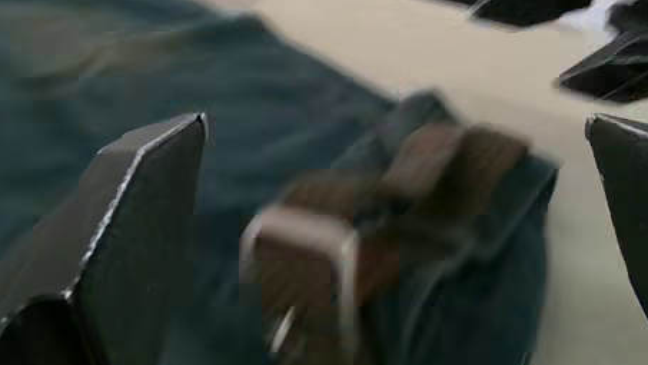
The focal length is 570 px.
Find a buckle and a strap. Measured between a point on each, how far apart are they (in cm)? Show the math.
Buckle: pixel (301, 254), depth: about 19.5 cm
Strap: pixel (335, 242), depth: about 19.3 cm
Offset across the image: about 1.3 cm
Depth offset = 19.5 - 19.3 = 0.2 cm
Distance = sqrt(offset across the image^2 + depth offset^2) = sqrt(1.3^2 + 0.2^2) = 1.3 cm
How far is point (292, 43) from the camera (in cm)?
51.0
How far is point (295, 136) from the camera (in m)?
0.370
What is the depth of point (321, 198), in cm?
23.7
